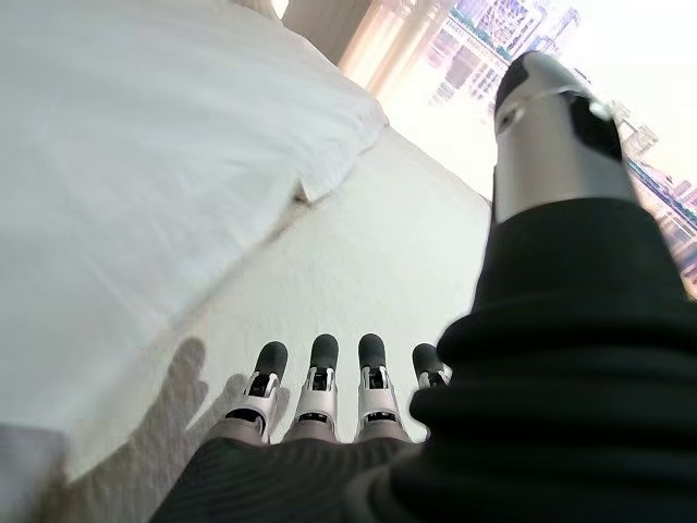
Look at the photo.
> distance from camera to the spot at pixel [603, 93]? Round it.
106 centimetres
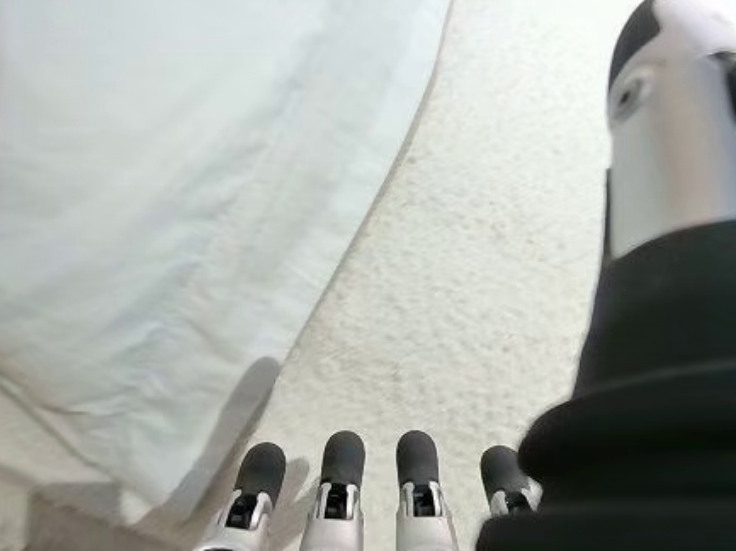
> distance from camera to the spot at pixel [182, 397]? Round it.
20 centimetres
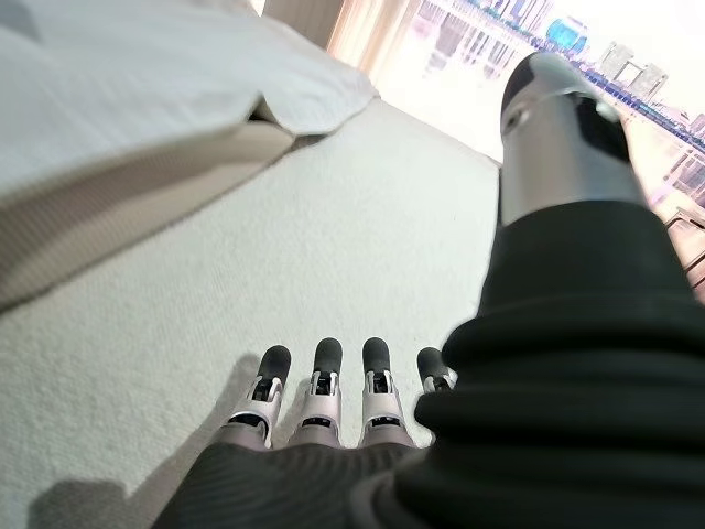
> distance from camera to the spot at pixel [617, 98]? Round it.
112 centimetres
